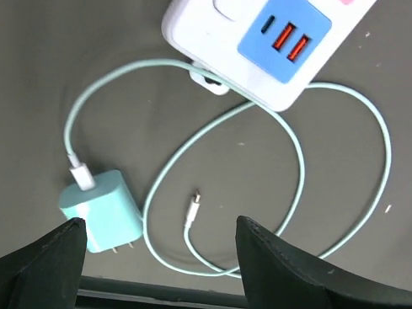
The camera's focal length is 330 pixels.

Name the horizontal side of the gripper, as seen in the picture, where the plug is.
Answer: Left.
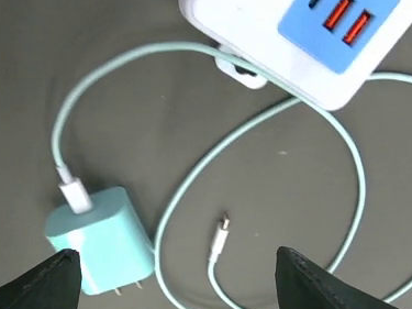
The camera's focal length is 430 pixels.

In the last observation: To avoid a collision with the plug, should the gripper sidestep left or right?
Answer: Right.
